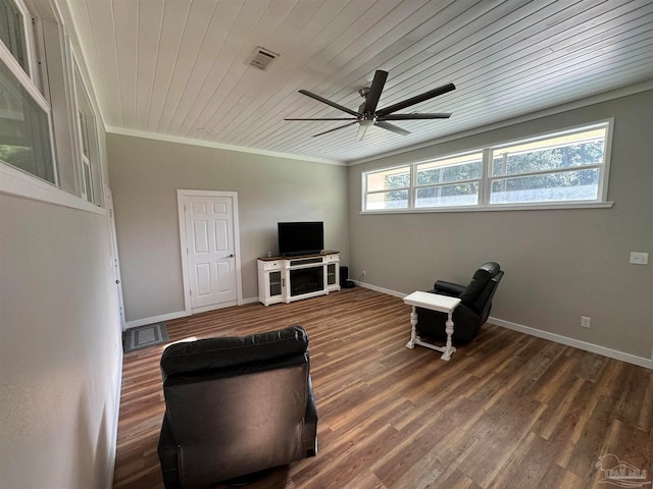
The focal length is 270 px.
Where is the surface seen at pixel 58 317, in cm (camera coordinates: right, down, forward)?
(-94, 26, 94)

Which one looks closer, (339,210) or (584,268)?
(584,268)

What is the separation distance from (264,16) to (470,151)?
346 cm

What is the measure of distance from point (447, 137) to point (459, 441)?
4.00 m

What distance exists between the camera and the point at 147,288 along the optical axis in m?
4.01

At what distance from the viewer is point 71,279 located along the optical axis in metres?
1.18

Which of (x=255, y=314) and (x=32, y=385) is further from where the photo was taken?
(x=255, y=314)

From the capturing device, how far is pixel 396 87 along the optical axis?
8.66 feet

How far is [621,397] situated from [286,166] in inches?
210

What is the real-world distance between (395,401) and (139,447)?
196 cm

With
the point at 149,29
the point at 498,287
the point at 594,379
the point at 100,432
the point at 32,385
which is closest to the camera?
the point at 32,385

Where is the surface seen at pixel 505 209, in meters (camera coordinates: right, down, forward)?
(2.46, -0.48, 3.67)

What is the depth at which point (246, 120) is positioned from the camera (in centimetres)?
344

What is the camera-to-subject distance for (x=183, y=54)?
6.83 ft

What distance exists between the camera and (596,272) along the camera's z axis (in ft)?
9.96

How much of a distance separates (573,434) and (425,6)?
3107 millimetres

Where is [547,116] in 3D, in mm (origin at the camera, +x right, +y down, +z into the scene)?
(2696, -1563, 3258)

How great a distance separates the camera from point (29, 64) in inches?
49.7

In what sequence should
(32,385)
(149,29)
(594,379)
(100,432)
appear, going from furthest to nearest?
1. (594,379)
2. (149,29)
3. (100,432)
4. (32,385)

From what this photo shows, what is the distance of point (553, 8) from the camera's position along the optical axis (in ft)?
5.46

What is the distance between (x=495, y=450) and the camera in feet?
6.00

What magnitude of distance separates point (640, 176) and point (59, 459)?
4.64m

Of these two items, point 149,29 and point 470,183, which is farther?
point 470,183
